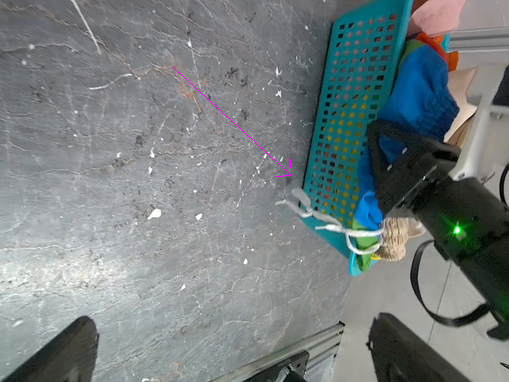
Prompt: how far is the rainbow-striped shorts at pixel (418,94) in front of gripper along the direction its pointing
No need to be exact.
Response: 22 cm or so.

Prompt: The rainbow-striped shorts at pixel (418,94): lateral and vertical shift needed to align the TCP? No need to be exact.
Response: The move is 19 cm to the right and 3 cm up.

